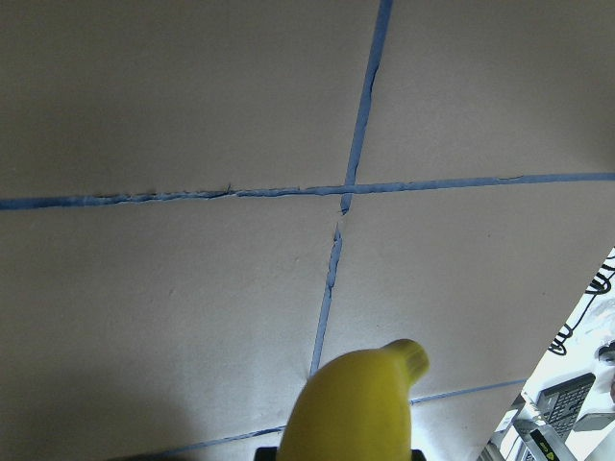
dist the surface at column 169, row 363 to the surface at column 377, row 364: 345 mm.
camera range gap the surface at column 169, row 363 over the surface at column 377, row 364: 280 mm.
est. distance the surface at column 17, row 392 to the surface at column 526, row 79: 577 mm.
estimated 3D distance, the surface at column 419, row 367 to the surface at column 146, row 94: 255 mm.
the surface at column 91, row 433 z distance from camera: 524 mm.
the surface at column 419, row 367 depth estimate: 237 mm.
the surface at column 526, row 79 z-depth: 397 mm.
